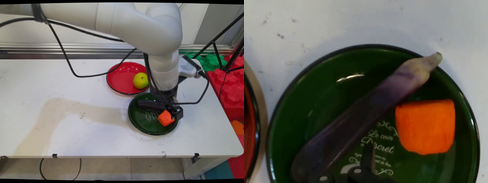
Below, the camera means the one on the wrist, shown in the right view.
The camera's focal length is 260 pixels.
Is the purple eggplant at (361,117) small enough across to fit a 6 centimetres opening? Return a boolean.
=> True
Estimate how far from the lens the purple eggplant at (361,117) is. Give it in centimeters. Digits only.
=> 26.6
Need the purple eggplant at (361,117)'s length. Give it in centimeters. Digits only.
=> 19.2
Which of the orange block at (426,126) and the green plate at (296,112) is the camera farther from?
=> green plate
